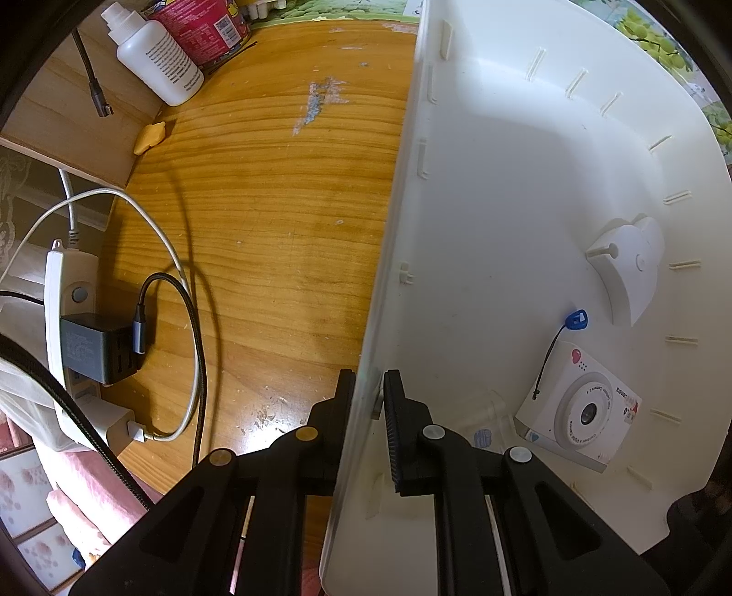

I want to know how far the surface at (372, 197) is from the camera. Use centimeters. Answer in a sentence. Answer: It's roughly 24.6 centimeters from the lens.
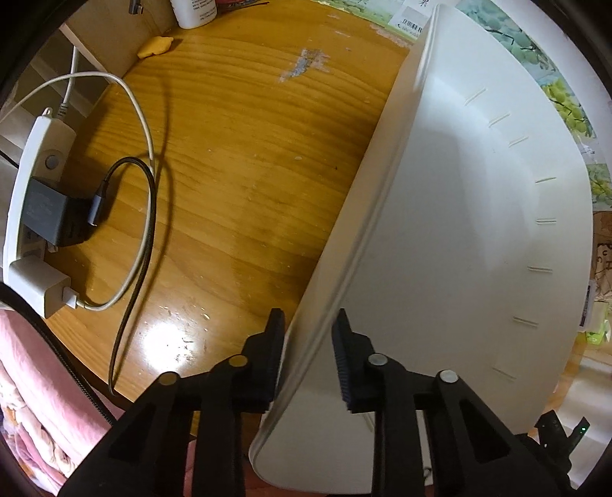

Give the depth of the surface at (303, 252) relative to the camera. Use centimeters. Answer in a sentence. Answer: The camera is 25.5 centimeters from the surface at (303, 252).
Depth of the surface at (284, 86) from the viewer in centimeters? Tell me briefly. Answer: Close to 24.5 centimeters.
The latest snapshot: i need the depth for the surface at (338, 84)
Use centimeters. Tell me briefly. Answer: 25.4 centimeters from the camera.
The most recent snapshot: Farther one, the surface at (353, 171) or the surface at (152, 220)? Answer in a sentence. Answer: My answer is the surface at (353, 171).
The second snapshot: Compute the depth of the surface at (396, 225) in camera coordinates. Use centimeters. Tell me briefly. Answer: Somewhere near 25.2 centimeters.
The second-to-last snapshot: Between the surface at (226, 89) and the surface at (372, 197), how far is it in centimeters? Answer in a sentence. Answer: It comes to 27.0 centimeters.
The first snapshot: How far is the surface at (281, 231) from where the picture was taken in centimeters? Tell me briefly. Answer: Maybe 25.1 centimeters.
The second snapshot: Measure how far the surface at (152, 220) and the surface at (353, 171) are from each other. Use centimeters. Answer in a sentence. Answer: They're about 23.5 centimeters apart.
